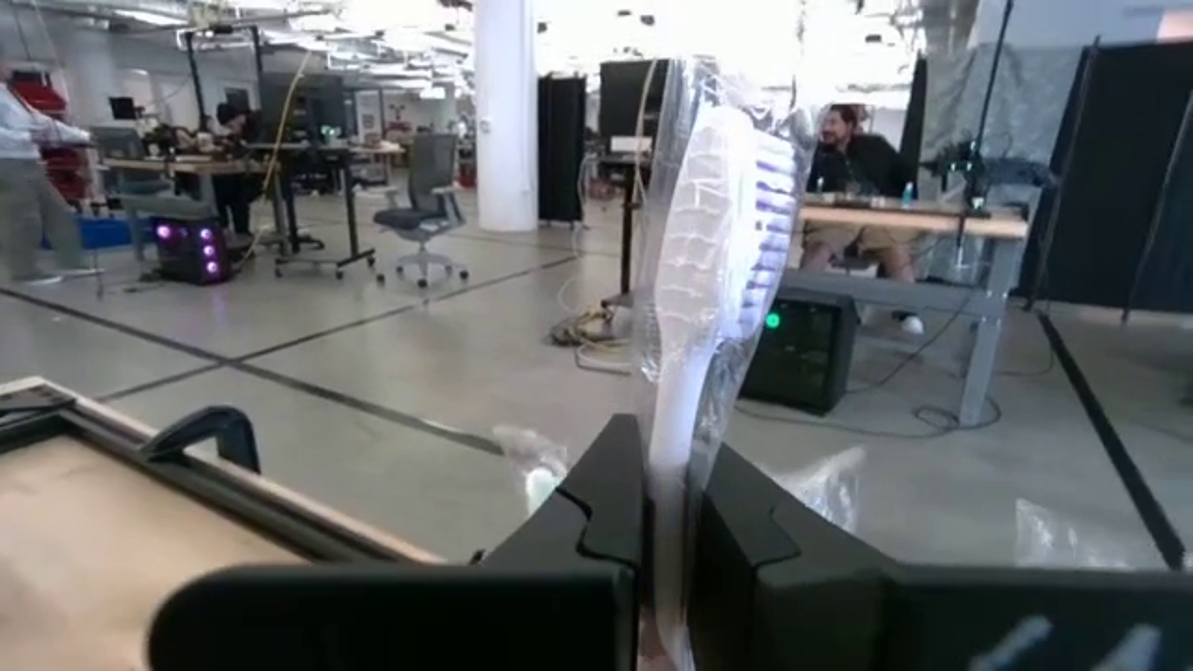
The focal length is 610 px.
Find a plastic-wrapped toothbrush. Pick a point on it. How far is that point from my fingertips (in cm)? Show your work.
Where the fingertips would meet: pixel (655, 441), depth ≈ 10.9 cm
Plastic-wrapped toothbrush: pixel (731, 217), depth ≈ 8.1 cm
Ahead = object depth − fingertip depth = 8.1 − 10.9 = -2.8 cm
Right of the fingertips ≈ 0.7 cm
Down from the fingertips ≈ -3.5 cm
Straight-line distance = √(ahead² + right² + down²) = √((-2.8)² + 0.7² + (-3.5)²) = 4.5 cm
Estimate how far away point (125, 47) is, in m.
5.06
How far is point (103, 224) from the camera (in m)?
4.99
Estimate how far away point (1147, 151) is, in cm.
376.8
